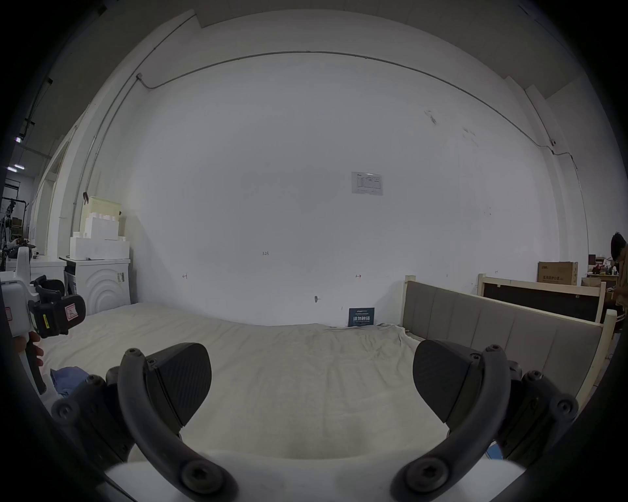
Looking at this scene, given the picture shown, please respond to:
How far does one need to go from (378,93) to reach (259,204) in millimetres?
1482

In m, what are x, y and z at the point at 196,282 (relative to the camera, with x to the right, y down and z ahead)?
(-0.857, 0.228, 1.164)

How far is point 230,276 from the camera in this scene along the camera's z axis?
116.9cm

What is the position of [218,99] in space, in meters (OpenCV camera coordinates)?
(-0.910, -1.442, 1.216)

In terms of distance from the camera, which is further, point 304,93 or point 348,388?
point 304,93

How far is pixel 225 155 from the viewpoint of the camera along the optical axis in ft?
3.928

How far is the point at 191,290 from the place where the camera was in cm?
116.2

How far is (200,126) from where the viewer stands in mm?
1207

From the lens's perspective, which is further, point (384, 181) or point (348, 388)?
point (384, 181)

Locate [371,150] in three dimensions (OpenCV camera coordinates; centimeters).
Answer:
(42.7, -74.9, 121.4)

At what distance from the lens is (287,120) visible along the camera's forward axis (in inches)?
47.64

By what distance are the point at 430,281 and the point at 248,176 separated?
151.9cm

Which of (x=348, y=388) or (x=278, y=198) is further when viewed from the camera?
(x=278, y=198)

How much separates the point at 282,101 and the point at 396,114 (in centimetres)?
98.9

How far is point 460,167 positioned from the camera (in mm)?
1223

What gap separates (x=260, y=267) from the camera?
1174 mm

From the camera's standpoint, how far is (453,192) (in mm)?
1214

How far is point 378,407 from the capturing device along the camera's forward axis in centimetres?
40.2

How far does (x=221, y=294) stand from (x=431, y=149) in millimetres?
2019

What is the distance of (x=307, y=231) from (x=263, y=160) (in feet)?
2.001

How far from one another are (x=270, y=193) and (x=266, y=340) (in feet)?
2.977

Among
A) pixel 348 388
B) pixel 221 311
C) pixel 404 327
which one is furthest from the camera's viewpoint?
pixel 221 311

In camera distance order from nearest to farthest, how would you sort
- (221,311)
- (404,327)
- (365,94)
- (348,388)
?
(348,388), (404,327), (221,311), (365,94)
